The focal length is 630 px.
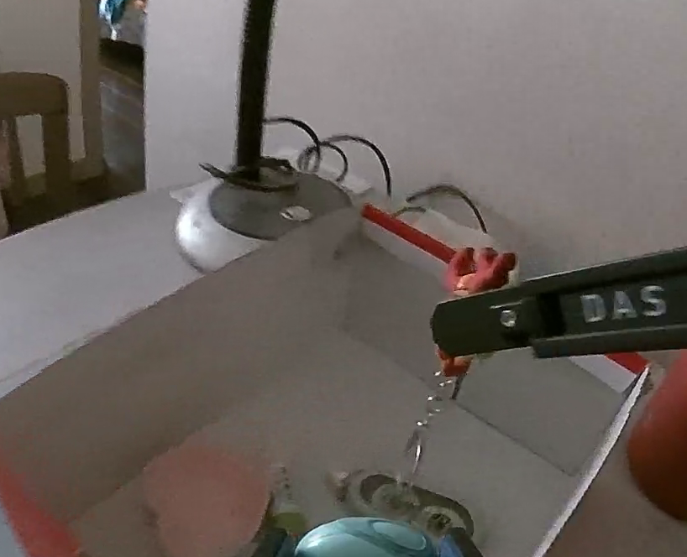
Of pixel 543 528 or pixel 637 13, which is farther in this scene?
pixel 637 13

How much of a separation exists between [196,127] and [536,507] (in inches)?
31.29

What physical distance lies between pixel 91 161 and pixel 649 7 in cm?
195.1

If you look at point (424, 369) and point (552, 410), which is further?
point (424, 369)

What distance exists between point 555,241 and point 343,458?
339mm

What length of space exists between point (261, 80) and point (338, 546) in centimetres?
43.9

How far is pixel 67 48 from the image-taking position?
1.75 metres

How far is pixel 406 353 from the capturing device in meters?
0.42

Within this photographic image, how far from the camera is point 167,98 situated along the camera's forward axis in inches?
38.86

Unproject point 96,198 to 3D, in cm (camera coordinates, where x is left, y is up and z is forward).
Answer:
(80.4, 28.5, 195.3)

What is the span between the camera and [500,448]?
379 millimetres

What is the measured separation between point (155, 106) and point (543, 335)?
0.99 metres

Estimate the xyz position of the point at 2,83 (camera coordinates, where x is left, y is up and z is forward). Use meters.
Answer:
(0.488, 0.303, 0.792)

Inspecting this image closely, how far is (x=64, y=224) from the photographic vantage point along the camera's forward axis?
0.53 metres

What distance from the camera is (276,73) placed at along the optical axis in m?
0.79

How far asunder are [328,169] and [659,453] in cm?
45.5

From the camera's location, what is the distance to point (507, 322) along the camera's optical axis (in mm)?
164

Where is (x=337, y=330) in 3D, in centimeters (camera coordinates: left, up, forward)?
(0.4, -3.6, 44.0)

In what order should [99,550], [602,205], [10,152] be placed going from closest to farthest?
[99,550]
[602,205]
[10,152]

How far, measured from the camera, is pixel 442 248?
14.60 inches

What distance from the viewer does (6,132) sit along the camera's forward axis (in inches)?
33.20

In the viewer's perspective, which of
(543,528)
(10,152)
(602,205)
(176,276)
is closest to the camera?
(543,528)
